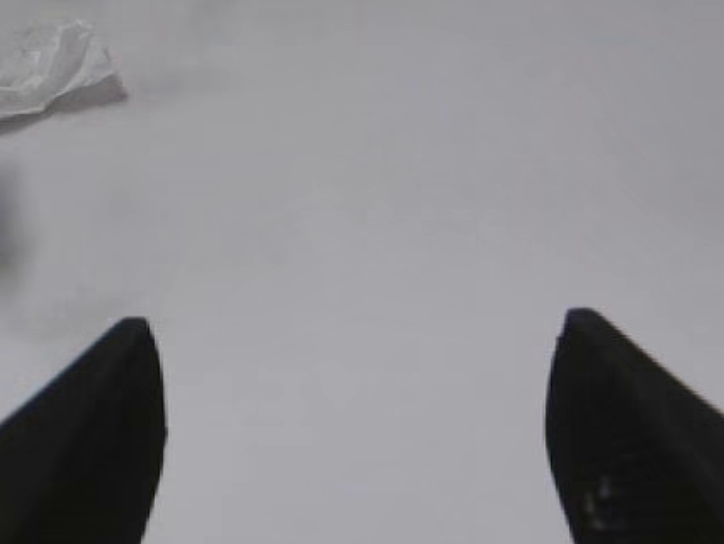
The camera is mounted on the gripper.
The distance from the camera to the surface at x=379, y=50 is 0.467 m.
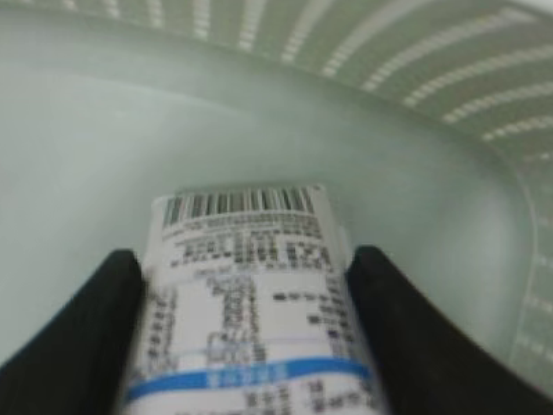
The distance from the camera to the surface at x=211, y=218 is 0.119 m.
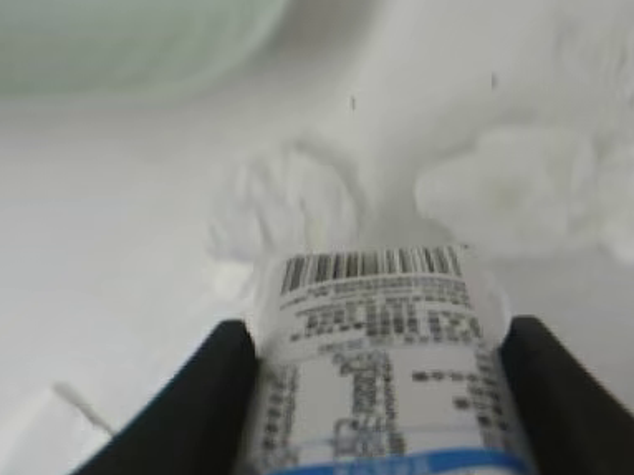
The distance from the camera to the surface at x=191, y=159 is 0.243 m.
